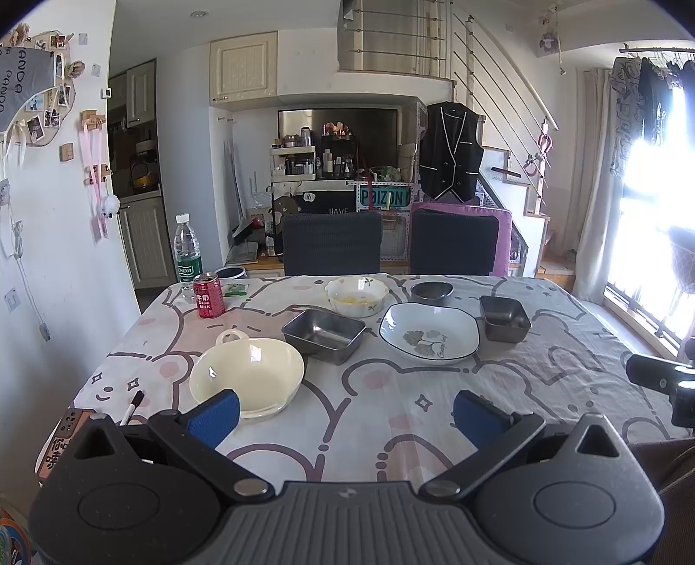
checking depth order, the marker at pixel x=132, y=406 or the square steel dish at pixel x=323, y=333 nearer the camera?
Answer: The marker
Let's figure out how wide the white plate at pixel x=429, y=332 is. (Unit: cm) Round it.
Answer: 20cm
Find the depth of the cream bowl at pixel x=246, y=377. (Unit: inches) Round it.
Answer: 20in
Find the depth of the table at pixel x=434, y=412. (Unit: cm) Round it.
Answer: 46cm
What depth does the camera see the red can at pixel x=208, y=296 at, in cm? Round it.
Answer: 67cm
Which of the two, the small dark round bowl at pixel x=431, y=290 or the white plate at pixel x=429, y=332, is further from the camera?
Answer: The small dark round bowl
